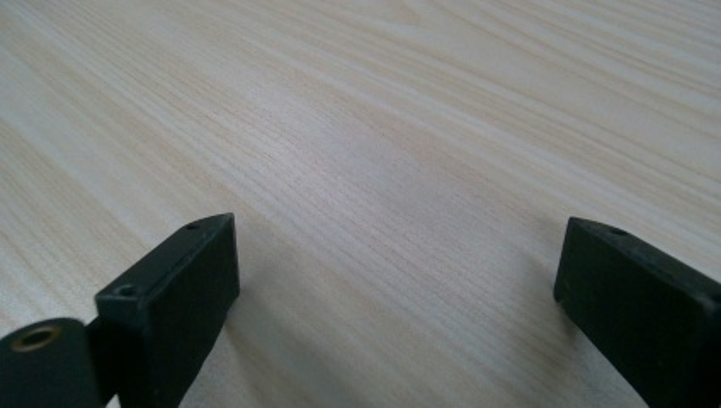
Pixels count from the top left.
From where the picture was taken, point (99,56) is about 14.5 centimetres away.
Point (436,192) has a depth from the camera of 11.5 centimetres.
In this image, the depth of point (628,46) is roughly 14.5 centimetres.
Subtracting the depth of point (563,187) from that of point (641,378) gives -5.0 centimetres.
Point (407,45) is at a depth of 14.7 centimetres.
